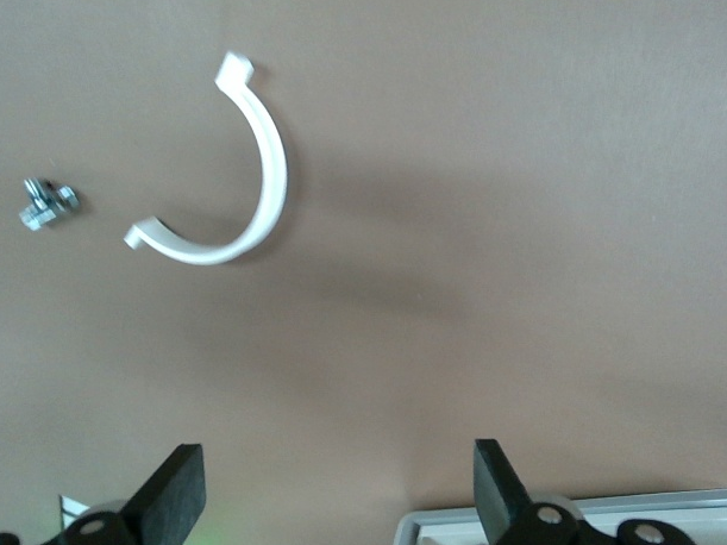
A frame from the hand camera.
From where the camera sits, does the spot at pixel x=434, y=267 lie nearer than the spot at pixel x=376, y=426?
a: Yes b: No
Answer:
a: Yes
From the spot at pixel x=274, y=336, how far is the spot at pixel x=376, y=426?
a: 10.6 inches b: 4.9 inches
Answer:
b: 4.9 inches
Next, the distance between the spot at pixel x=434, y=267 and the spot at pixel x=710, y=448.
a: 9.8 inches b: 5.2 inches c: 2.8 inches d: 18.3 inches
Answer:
a: 9.8 inches
